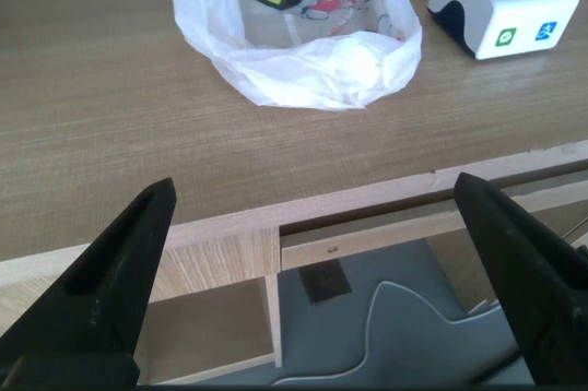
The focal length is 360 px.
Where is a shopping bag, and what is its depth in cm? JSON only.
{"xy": [306, 49], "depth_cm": 26.1}
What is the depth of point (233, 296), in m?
0.815
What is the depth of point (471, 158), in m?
0.286
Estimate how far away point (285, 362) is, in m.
0.869
